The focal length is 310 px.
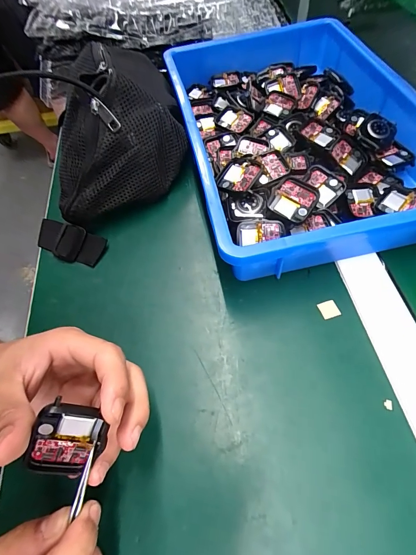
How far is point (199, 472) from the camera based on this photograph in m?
0.22

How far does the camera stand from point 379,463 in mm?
215

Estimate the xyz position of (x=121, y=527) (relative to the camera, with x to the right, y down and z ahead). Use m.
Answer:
(-0.058, 0.168, 0.210)

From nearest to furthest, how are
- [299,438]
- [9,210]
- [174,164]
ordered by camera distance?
[299,438], [174,164], [9,210]

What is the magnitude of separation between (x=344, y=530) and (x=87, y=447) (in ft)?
0.55

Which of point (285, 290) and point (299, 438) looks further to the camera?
point (285, 290)

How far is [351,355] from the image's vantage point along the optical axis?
0.839ft

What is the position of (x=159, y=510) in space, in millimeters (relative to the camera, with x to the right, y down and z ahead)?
(-33, 158, 213)

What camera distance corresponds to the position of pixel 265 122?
1.195 ft

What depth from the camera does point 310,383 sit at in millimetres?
246

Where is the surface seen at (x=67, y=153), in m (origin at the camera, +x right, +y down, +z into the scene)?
(-0.151, -0.133, 0.337)

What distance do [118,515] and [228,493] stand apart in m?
0.08

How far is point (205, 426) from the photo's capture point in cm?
23.7

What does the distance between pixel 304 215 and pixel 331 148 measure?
127 millimetres

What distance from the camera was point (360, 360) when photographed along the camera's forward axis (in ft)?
0.83

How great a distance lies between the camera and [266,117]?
0.37 m

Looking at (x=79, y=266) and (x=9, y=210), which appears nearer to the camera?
(x=79, y=266)

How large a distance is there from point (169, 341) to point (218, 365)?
0.155ft

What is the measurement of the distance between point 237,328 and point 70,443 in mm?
154

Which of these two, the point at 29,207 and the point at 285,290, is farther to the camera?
the point at 29,207

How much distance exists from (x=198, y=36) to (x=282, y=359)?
463 millimetres

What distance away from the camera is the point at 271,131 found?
1.179 feet

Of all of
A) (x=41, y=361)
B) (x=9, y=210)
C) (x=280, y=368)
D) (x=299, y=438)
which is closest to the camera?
(x=41, y=361)
